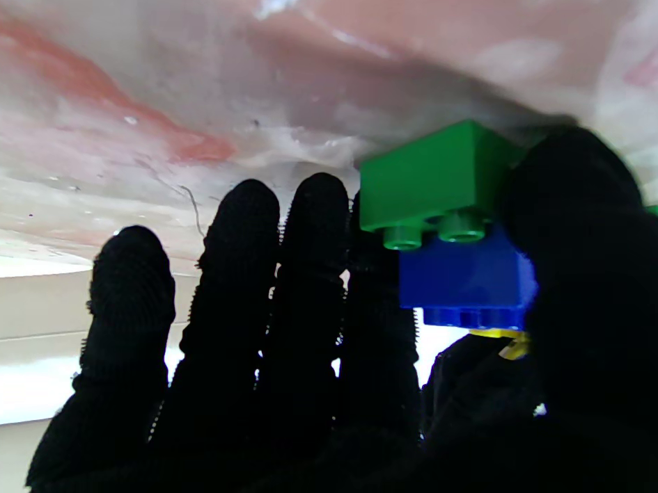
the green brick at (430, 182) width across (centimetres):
3
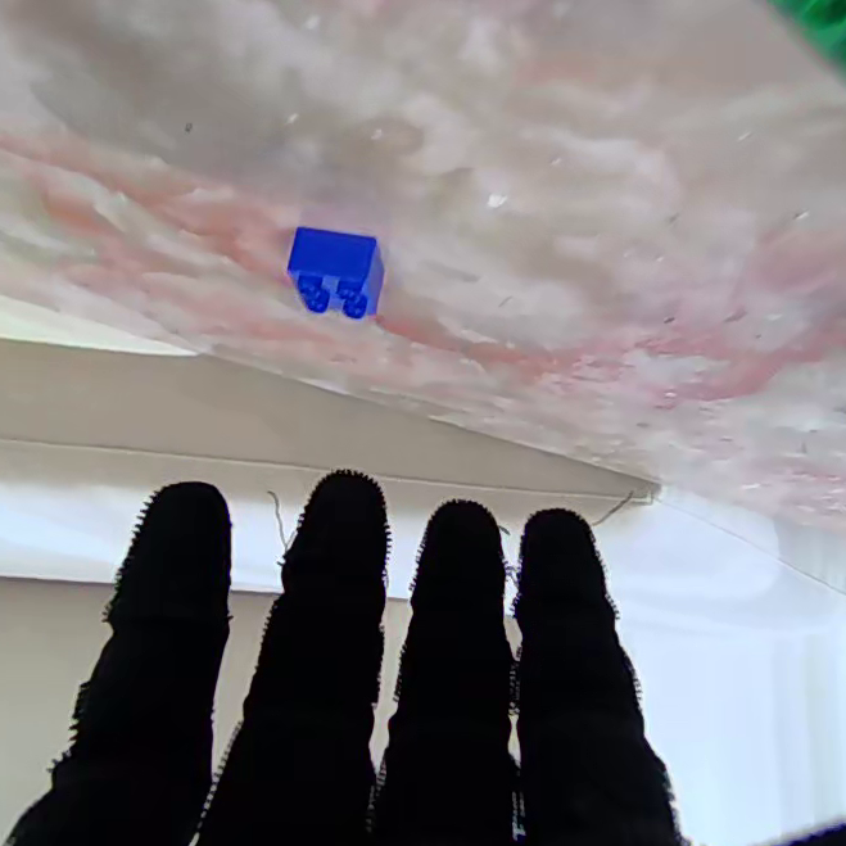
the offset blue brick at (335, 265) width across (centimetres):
4
